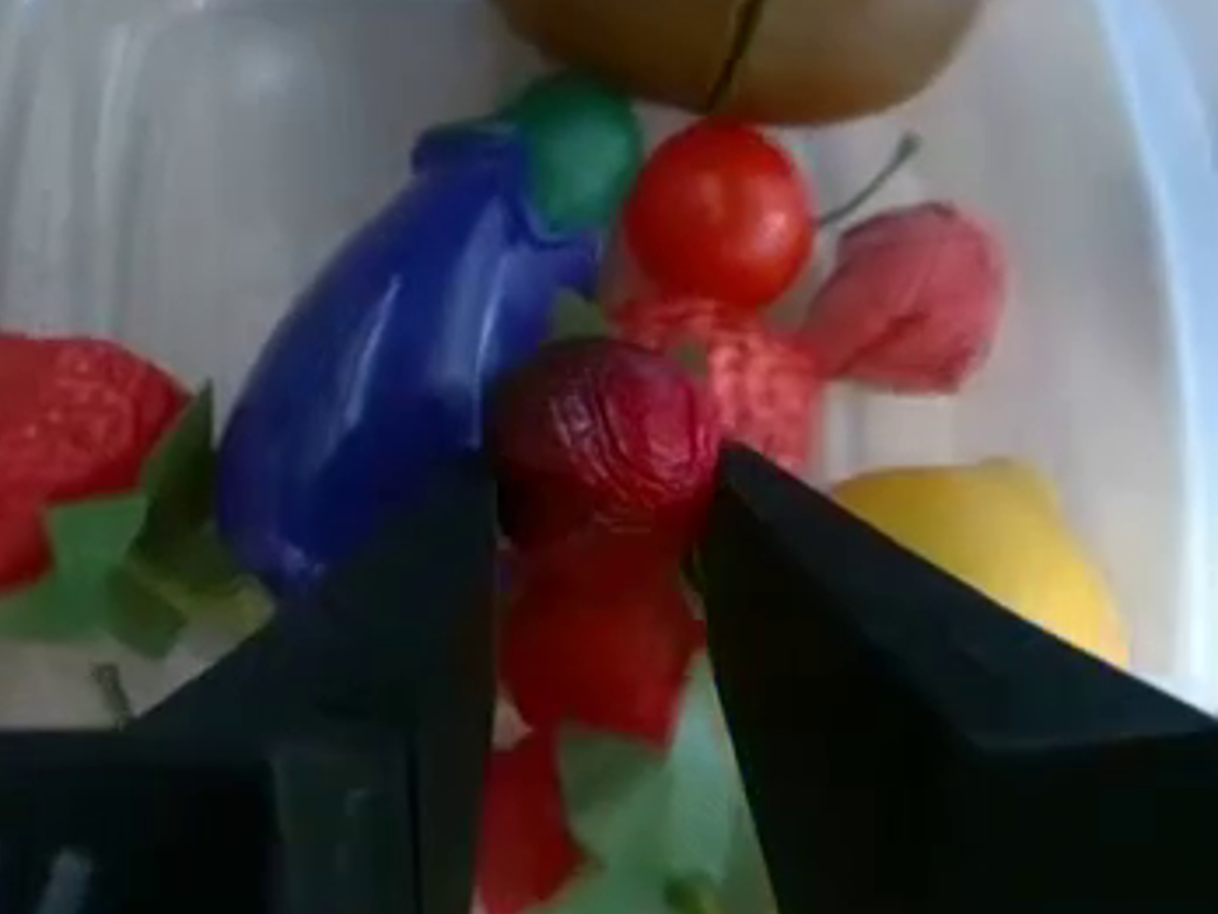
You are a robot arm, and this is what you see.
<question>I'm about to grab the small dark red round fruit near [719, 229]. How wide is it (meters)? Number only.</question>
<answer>0.02</answer>
